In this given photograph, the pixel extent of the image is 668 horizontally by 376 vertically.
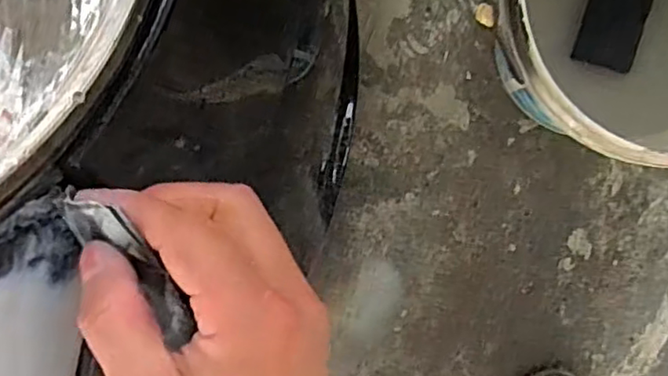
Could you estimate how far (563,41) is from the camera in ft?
2.284

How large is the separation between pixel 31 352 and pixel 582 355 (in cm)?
82.7

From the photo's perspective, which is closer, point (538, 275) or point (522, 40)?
point (522, 40)

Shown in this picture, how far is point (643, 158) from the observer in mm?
524

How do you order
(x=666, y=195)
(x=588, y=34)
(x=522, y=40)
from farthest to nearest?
(x=666, y=195) > (x=588, y=34) > (x=522, y=40)

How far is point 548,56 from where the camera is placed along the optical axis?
698mm

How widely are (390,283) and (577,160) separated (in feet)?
1.065

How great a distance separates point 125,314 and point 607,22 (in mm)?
641

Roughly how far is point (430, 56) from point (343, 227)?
28.1 centimetres

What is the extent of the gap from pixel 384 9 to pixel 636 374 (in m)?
0.648

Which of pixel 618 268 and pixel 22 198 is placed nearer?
pixel 22 198

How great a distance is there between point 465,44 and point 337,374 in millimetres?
528

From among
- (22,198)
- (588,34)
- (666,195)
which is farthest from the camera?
(666,195)

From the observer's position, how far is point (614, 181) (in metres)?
0.847

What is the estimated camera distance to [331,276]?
3.090 ft

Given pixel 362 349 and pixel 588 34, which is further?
pixel 362 349

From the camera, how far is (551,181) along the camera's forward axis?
0.860 meters

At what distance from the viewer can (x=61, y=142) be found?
23.0 cm

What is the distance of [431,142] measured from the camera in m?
0.892

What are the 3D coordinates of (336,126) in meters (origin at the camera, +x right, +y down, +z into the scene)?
(0.003, -0.062, 0.626)

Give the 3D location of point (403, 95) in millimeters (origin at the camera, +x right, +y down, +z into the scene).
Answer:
(102, -134, 891)

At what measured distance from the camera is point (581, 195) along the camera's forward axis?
0.856 meters

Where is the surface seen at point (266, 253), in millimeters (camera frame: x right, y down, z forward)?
(-24, 23, 223)
